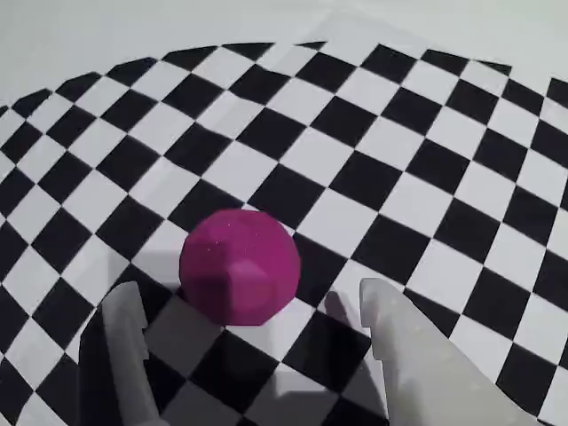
To place the checkered cloth near (411, 169) at the pink ball, the robot would have to move it horizontally to the left in the image.
Vertical direction in the photo, the checkered cloth near (411, 169) to the pink ball: down.
